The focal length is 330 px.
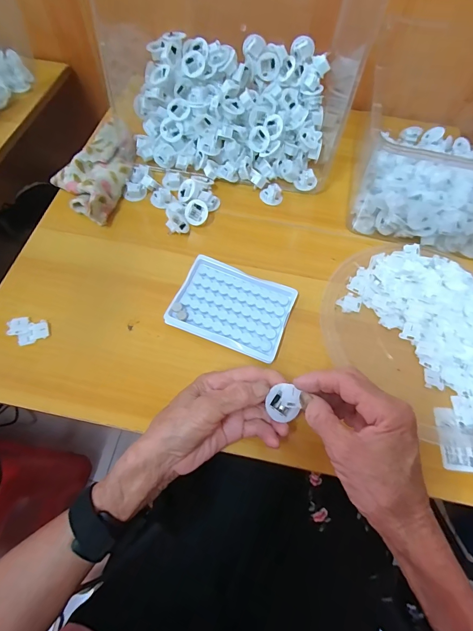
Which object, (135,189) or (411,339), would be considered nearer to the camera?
(411,339)

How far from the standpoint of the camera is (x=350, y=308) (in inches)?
15.45

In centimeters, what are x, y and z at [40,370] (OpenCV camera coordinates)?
(-20.2, 5.6, 34.1)

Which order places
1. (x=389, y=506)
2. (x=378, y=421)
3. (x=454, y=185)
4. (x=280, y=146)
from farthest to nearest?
(x=280, y=146) > (x=454, y=185) > (x=378, y=421) > (x=389, y=506)

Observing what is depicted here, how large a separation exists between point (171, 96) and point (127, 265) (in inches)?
9.84

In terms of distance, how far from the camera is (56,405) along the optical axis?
1.086ft

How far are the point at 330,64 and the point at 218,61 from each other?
15.0 cm

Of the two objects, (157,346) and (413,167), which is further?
(413,167)

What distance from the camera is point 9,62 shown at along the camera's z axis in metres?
0.504

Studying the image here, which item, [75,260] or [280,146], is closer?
[75,260]

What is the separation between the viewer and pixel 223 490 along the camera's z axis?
0.418 m

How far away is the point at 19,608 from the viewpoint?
9.64 inches

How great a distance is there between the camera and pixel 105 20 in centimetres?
43.9

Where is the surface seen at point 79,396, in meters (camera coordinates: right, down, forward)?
(-0.158, 0.080, 0.335)

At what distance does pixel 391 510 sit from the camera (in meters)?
0.221

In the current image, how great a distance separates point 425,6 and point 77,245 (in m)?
0.554

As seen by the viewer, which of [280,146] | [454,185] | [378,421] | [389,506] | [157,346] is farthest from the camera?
[280,146]

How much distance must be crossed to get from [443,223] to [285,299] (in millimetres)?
219

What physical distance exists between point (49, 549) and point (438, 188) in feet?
1.733

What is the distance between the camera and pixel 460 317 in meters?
0.379

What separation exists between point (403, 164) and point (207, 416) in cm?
40.7

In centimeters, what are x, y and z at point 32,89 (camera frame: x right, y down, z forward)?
(-32.5, -35.9, 51.1)

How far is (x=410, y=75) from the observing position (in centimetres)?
51.3
